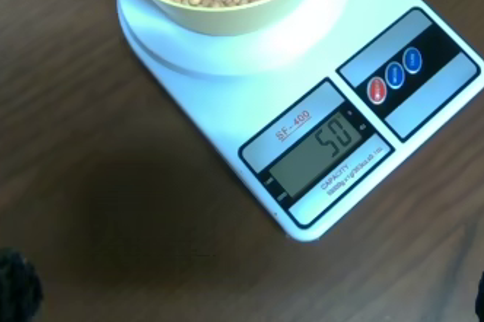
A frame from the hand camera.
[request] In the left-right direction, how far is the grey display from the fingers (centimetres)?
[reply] right 4.0 cm
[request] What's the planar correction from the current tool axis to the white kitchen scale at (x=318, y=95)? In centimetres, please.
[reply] right 3.2 cm and down 3.6 cm
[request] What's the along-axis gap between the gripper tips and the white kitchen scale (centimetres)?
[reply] 17.2 cm
